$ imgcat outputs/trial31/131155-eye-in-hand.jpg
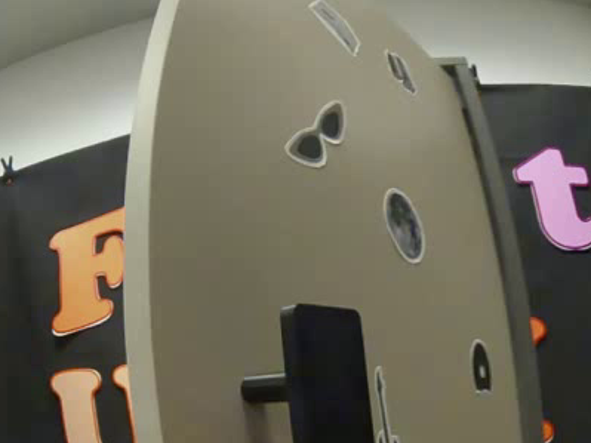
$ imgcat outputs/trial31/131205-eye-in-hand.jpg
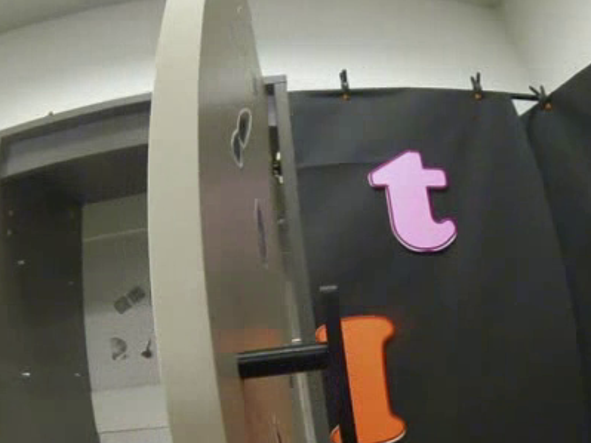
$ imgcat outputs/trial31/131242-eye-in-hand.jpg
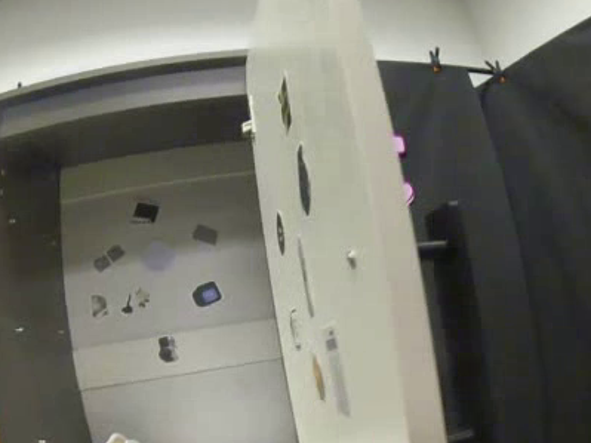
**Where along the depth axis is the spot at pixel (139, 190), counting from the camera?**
858 mm

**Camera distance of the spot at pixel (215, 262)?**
825 mm

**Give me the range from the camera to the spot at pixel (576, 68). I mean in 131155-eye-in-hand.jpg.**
1585 mm

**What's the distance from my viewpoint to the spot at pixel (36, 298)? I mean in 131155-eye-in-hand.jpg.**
1098 mm

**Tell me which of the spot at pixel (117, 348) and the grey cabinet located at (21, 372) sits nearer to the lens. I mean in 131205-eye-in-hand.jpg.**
The grey cabinet located at (21, 372)

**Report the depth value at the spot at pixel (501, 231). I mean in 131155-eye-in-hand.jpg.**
406 mm

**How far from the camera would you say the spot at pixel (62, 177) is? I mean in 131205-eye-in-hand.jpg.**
654 mm

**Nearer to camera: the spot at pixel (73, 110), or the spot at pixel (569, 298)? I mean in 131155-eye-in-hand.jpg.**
The spot at pixel (569, 298)

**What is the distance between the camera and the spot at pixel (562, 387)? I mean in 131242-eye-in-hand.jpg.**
1011 mm

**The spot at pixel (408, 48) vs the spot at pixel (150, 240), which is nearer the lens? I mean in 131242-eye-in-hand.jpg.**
The spot at pixel (150, 240)

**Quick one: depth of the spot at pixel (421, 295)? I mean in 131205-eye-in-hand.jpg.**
1033 mm

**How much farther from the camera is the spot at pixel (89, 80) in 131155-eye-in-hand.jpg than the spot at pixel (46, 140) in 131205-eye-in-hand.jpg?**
1070 mm

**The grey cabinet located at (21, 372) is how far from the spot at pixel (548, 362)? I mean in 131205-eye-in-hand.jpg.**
1047 mm

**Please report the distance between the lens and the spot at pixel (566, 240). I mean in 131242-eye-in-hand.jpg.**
1076 mm

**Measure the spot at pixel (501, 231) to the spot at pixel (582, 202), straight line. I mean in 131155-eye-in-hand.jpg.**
753 mm

